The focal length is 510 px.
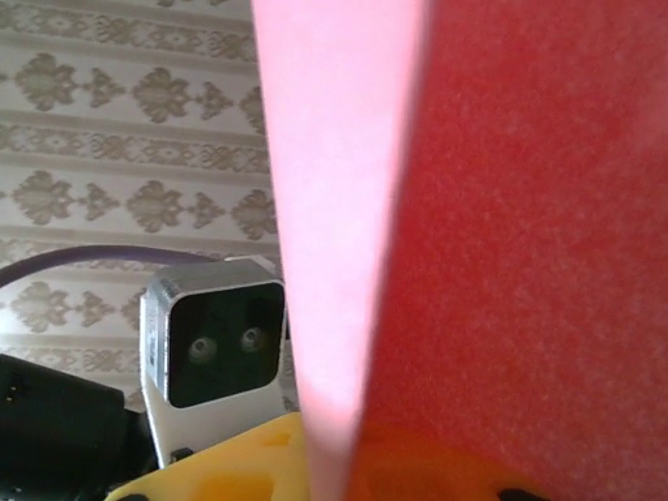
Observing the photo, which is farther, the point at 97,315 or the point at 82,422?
the point at 97,315

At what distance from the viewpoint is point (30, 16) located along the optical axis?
1.870ft

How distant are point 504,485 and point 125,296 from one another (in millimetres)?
652

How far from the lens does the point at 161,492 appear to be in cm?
6.3

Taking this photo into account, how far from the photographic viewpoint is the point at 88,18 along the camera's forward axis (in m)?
0.58

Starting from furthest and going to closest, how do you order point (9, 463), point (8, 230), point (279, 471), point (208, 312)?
point (8, 230) > point (9, 463) > point (208, 312) > point (279, 471)

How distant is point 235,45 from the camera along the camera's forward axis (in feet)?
2.05

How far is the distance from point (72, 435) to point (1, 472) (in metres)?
0.03

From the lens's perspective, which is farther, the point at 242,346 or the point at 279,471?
the point at 242,346

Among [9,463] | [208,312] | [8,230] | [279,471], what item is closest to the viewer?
[279,471]

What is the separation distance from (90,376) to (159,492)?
66.2cm

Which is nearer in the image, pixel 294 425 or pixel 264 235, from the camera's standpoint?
pixel 294 425

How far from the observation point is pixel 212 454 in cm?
7.3

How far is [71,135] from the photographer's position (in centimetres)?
60.2

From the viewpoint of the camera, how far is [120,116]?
61.1 centimetres

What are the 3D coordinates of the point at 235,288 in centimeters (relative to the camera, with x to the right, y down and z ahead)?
(-3.1, 1.2, 16.2)

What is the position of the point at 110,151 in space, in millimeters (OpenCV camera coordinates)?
(-277, -122, 616)

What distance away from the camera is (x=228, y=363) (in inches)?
6.69

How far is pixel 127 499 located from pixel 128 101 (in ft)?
2.07

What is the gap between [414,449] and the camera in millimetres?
73

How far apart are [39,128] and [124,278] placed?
0.683ft

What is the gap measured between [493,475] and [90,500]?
0.666 feet

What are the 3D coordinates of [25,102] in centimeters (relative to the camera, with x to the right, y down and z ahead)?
(-36.7, -17.6, 58.5)
